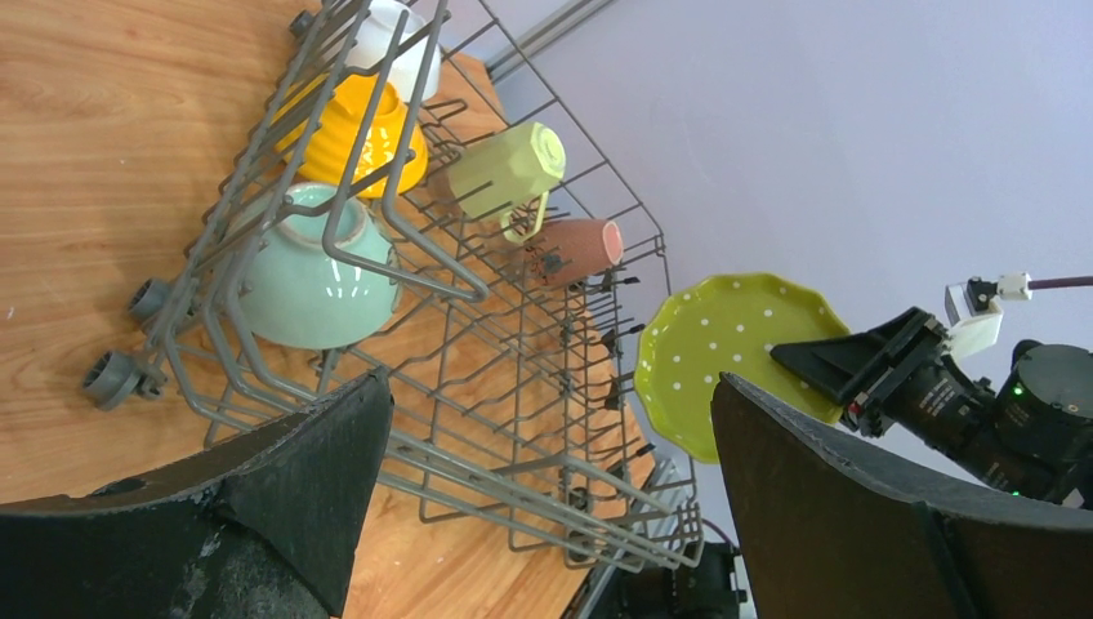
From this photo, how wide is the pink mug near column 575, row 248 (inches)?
The breadth of the pink mug near column 575, row 248 is about 2.9 in.
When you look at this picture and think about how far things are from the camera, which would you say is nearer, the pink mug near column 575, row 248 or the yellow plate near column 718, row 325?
The nearer to the camera, of the pink mug near column 575, row 248 and the yellow plate near column 718, row 325, is the yellow plate.
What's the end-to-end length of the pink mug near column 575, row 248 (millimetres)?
From one end to the other, the pink mug near column 575, row 248 is roughly 122 mm.
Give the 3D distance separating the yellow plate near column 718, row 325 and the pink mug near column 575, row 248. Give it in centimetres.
Measured point to point, the yellow plate near column 718, row 325 and the pink mug near column 575, row 248 are 19.7 cm apart.
